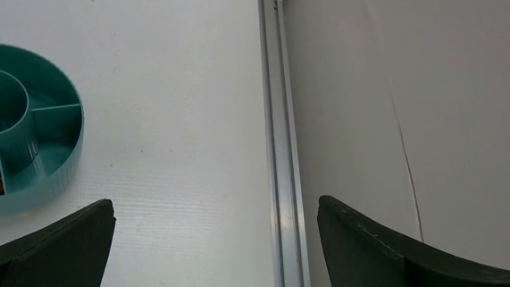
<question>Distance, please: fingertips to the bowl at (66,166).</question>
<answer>21.4 centimetres in a straight line.</answer>
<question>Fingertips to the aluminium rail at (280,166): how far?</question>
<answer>Looks like 39.4 centimetres.</answer>
